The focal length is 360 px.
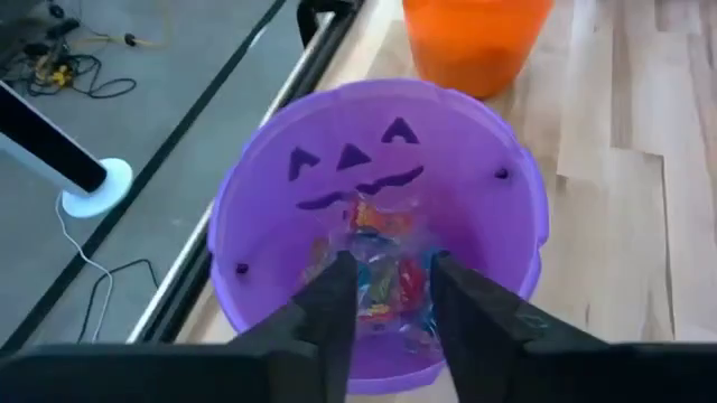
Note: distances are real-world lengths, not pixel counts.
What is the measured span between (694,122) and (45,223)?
2005 millimetres

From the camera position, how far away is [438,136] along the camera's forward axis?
0.815ft

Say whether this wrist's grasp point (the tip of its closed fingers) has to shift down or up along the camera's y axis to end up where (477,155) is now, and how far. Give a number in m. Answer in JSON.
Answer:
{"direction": "up", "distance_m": 0.051}

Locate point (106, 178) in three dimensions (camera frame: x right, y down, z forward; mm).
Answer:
(-1093, -114, 1543)

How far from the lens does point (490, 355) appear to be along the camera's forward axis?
0.219 ft

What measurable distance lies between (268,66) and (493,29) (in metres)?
1.722

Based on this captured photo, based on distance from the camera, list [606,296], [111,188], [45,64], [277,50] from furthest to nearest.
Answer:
[45,64] → [277,50] → [111,188] → [606,296]

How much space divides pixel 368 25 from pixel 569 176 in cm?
31.8

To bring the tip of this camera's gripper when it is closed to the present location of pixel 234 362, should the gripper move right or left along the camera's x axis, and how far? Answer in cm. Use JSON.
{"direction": "left", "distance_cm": 2.2}

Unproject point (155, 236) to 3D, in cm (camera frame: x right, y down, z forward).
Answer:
(-79.4, 12.2, 138.7)

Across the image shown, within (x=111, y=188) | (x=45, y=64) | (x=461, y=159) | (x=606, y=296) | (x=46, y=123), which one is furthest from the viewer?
(x=45, y=64)

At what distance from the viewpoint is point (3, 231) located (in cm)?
150.4

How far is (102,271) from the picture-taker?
4.394 feet

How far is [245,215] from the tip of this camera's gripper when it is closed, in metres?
0.139

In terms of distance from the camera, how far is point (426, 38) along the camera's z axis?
33.5 centimetres

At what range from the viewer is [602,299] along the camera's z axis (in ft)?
0.894

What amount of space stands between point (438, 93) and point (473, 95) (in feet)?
0.588

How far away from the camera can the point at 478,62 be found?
33.5cm

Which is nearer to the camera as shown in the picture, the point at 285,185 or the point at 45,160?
the point at 285,185

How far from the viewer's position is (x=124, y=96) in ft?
6.106

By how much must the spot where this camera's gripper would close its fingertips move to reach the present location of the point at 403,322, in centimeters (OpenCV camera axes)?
(2.1, 6.8, 15.8)

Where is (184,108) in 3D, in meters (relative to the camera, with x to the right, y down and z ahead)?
(-0.863, -0.473, 1.756)

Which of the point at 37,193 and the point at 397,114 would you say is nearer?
the point at 397,114

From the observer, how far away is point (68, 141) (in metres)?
1.354

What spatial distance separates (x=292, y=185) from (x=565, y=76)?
1.074 ft

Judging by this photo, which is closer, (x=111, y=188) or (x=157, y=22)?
(x=111, y=188)

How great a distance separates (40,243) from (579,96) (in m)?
1.880
